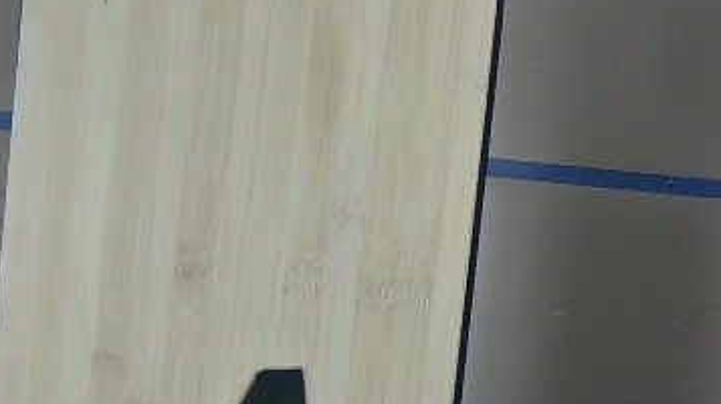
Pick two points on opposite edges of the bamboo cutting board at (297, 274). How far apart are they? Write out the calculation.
Physical size ≈ 23.7 cm
Edge pixels: (3, 248), (464, 290)
Size in pixels = √((464 − 3)² + (290 − 248)²) = 463 px
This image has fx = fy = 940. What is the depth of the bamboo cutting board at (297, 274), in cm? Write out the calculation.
Distance from the camera = focal length × physical size ÷ size in pixels = 940 × 23.7 ÷ 463 = 48.1 cm
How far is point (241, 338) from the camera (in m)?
0.479
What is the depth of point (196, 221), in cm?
47.6
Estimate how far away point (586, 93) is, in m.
0.483
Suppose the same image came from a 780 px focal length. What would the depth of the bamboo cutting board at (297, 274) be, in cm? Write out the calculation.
Distance from the camera = focal length × physical size ÷ size in pixels = 780 × 23.7 ÷ 463 = 39.9 cm
